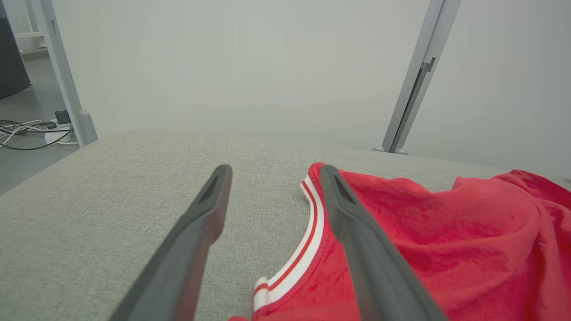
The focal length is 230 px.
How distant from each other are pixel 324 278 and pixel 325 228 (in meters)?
0.053

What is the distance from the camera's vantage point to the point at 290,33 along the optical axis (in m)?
0.583

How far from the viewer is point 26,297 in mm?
157

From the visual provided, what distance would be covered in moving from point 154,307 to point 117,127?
940 mm

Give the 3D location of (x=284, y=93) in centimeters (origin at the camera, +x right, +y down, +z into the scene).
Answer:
(-0.3, -19.1, 66.8)

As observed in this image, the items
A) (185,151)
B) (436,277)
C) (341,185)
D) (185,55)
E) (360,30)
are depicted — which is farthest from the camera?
(185,55)

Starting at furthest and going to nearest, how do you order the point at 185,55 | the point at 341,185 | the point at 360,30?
the point at 185,55 > the point at 360,30 > the point at 341,185

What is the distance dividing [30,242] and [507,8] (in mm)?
907

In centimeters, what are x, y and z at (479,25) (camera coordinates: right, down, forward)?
(45.8, -32.0, 53.0)

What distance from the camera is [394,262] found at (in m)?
0.062

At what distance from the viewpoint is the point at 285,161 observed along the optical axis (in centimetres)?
35.2

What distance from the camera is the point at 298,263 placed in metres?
0.195

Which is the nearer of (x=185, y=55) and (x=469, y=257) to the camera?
(x=469, y=257)

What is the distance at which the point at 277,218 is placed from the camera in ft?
0.793

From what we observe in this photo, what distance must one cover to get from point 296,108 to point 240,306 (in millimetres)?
583

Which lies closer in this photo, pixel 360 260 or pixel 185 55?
pixel 360 260

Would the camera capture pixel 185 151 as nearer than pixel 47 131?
Yes

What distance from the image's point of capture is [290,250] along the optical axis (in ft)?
0.687

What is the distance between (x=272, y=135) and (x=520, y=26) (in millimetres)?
680

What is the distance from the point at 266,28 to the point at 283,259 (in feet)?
1.872

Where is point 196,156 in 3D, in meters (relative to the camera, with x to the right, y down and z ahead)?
(-0.134, -0.005, 0.346)

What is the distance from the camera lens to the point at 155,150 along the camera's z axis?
0.356m

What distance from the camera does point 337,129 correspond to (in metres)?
0.707
